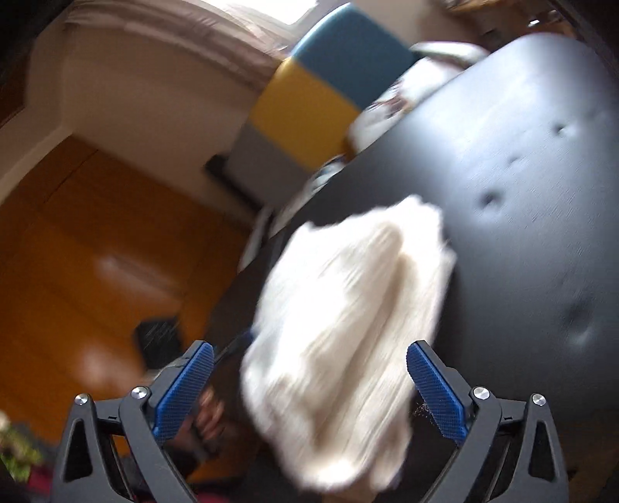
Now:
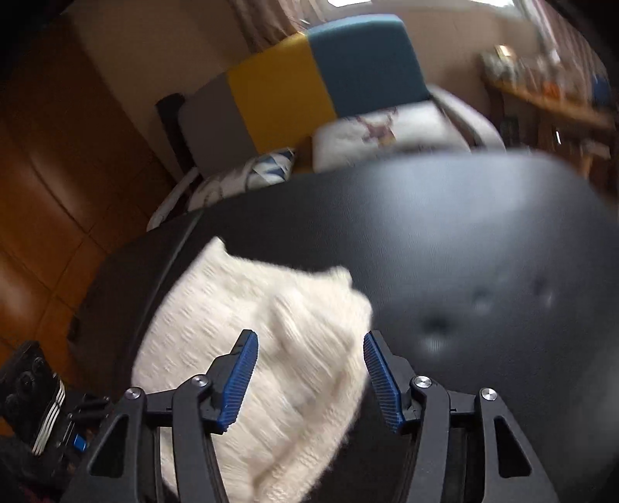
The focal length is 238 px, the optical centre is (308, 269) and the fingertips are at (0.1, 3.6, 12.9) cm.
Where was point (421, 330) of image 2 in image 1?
[480, 205]
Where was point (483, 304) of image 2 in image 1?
[517, 164]
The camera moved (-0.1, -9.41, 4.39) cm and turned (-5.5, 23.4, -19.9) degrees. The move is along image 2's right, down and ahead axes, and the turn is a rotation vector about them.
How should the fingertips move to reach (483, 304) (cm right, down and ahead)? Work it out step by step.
Match in image 1: (517, 164)
Lens distortion: too large to triangulate
Estimated depth ~ 18.2 cm
Right of the camera ~ 16.9 cm
Down from the camera ~ 3.3 cm
Offset = (right, down, depth) - fingertips = (16.9, 3.3, 18.2) - (0.1, 3.6, 12.9) = (16.8, -0.3, 5.3) cm
Between the fingers? no
